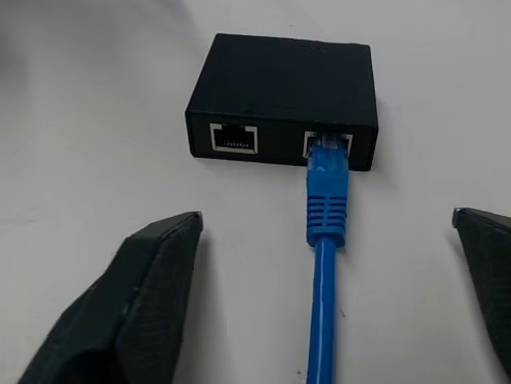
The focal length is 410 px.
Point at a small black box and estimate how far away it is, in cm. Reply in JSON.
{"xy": [268, 93], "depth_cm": 12.3}
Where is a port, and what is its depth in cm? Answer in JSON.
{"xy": [238, 139], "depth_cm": 12.1}
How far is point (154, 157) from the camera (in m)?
0.126
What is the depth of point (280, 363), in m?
0.089
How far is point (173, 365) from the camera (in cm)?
8.5
